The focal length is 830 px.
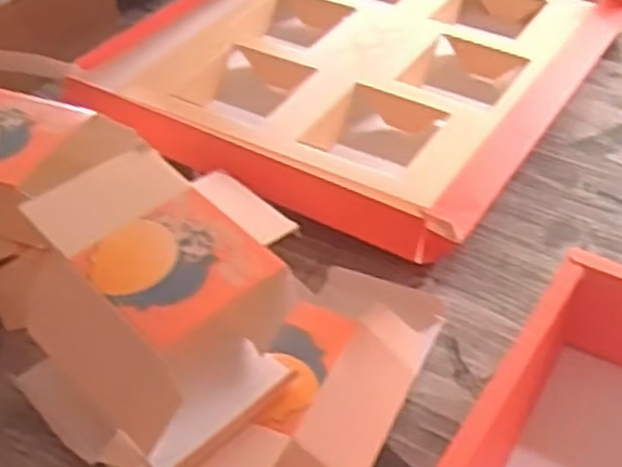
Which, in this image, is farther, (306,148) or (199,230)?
(306,148)

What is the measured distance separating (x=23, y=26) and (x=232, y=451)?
0.445m

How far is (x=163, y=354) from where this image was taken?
43.4 centimetres

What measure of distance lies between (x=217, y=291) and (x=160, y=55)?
0.322 metres

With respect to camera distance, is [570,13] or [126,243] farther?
[570,13]

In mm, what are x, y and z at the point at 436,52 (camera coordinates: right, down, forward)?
(114, -160, 725)

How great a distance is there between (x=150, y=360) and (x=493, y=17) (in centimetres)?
52.4

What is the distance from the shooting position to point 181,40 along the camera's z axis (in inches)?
28.91

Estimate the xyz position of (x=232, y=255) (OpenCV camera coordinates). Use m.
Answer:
(-0.041, 0.013, 0.476)

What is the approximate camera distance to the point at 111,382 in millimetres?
447

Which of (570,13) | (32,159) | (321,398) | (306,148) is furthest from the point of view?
(570,13)

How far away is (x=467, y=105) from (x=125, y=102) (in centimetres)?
26.4

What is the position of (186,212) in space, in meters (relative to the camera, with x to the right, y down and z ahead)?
(-0.070, -0.012, 0.498)

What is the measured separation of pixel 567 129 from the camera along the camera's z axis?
66.1 centimetres

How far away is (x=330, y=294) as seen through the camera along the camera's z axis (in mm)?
548

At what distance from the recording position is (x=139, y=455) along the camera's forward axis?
1.415 feet

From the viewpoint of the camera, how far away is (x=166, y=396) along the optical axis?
42.3 cm

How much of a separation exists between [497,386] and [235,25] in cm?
46.6

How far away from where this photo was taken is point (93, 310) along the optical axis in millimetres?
456

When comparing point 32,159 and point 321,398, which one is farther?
point 32,159

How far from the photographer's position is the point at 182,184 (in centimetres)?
51.4

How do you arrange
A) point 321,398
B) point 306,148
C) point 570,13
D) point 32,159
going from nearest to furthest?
1. point 321,398
2. point 32,159
3. point 306,148
4. point 570,13

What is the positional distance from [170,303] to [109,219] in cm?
6.9
